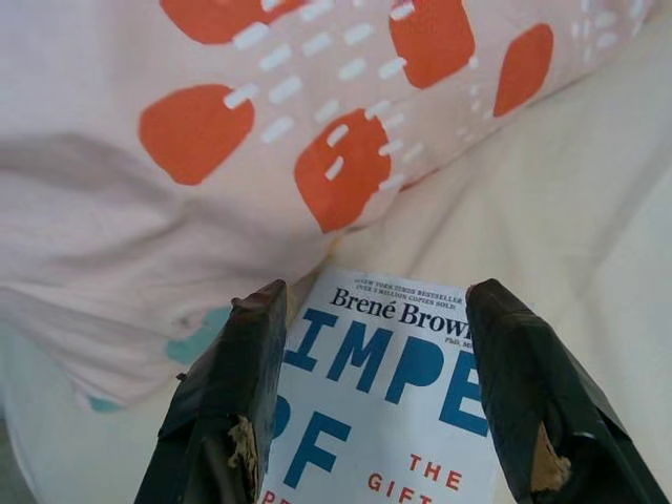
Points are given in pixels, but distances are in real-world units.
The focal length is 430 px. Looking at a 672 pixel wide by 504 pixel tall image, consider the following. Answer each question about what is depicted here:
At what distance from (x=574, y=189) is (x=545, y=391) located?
10.29 inches

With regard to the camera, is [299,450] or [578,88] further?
[578,88]

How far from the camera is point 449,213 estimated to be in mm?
287

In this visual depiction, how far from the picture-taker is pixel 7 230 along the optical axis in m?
0.166

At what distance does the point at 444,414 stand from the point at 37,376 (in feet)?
0.802

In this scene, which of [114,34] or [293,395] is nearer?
[114,34]

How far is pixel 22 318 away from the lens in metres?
0.188

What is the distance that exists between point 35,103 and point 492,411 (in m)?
0.173

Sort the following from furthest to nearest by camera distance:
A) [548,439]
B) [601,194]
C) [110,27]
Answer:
[601,194] > [110,27] > [548,439]

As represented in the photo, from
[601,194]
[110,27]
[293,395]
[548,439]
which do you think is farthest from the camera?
[601,194]

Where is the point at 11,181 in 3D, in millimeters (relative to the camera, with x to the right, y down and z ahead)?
(-123, -24, 159)

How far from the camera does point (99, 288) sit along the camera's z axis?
0.188 m

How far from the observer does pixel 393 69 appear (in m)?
0.222

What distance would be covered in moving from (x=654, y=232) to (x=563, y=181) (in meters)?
0.062

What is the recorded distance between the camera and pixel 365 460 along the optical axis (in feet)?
0.699

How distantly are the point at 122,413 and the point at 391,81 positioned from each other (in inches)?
9.44

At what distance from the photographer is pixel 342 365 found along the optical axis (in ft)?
0.784

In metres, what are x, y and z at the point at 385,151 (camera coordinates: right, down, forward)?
(0.028, -0.055, 0.249)

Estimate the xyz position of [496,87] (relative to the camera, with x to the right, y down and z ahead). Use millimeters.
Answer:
(104, -103, 278)

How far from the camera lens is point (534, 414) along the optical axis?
2.76 inches

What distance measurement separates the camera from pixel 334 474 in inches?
8.33

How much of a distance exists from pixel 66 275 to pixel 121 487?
0.406ft

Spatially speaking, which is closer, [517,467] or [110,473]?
[517,467]
